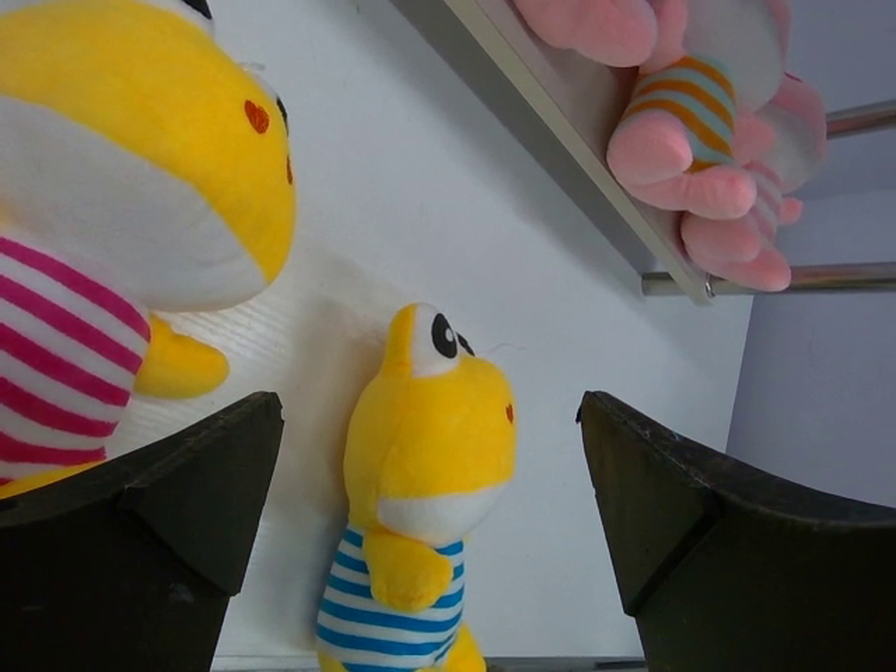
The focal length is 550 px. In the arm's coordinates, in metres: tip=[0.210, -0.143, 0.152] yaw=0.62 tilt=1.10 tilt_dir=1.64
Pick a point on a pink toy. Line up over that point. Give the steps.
Pink toy: pixel (732, 248)
Going straight down, the gripper lands at: (211, 374)
Offset right in the picture ≈ 0.337 m
Offset up in the picture ≈ 0.078 m
Picture right, in the arm's axes = (cos(yaw), sin(yaw)) = (cos(0.62), sin(0.62)) = (0.814, 0.581)
Picture up, in the arm's axes = (-sin(yaw), cos(yaw)) = (-0.581, 0.814)
Move = offset right · picture right + offset up · picture up = 0.337 · (0.814, 0.581) + 0.078 · (-0.581, 0.814) = (0.229, 0.259) m
New position = tip + move = (0.210, -0.143) + (0.229, 0.259) = (0.439, 0.116) m
Distance to move = √(0.229² + 0.259²) = 0.346 m
Lined up to begin with (within 0.02 m)? 0.346 ≥ 0.02, so no
